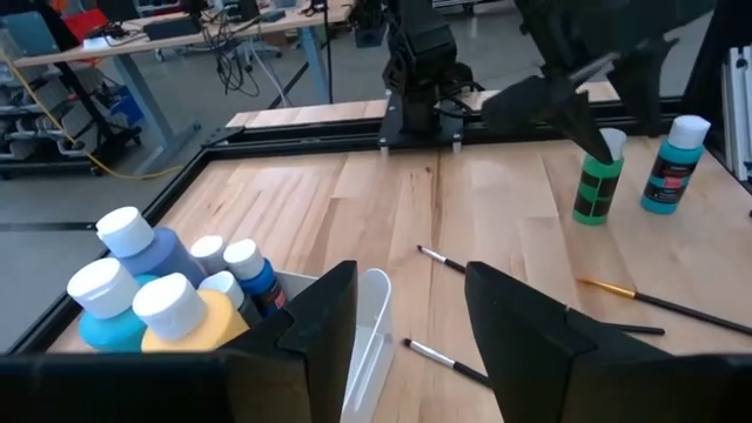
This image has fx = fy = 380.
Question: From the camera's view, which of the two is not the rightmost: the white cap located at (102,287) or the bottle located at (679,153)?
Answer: the white cap

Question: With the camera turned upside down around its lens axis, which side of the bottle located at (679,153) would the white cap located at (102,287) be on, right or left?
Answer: right

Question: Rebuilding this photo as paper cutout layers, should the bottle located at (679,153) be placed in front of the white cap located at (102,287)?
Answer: no

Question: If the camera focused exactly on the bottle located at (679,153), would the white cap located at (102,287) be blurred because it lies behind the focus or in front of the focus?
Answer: in front of the focus

